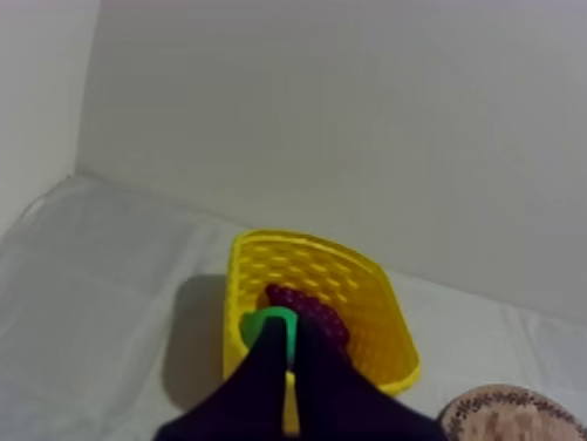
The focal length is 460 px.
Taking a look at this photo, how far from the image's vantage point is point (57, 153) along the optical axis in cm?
65.4

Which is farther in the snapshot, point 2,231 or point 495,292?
point 495,292

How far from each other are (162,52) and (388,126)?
37.2 cm

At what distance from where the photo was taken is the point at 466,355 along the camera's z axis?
0.63 meters

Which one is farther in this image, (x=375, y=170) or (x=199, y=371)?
(x=375, y=170)

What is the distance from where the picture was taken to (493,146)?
0.68 metres

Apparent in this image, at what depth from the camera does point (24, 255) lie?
1.767ft

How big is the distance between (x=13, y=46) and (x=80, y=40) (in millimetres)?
178

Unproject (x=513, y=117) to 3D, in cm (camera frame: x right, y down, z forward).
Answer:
(35.4, -16.5, 65.5)

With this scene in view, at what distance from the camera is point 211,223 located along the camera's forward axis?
29.23 inches

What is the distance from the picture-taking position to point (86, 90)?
687 millimetres

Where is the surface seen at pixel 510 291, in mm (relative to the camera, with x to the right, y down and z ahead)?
(409, 132, 778)

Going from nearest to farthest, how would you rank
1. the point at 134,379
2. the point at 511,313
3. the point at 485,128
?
the point at 134,379 < the point at 485,128 < the point at 511,313

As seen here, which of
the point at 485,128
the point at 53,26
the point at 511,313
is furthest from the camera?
the point at 511,313

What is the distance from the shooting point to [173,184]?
74.7cm

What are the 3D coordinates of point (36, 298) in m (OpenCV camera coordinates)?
(-0.311, 0.094, 0.482)

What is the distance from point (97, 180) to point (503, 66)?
0.71 metres

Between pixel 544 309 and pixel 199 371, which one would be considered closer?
pixel 199 371

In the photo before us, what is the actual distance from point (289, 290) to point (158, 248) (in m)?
0.21

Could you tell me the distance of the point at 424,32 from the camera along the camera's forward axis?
0.62m

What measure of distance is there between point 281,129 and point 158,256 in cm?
26.8

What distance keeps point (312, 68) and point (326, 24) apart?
2.83 inches

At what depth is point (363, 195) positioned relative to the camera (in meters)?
0.73
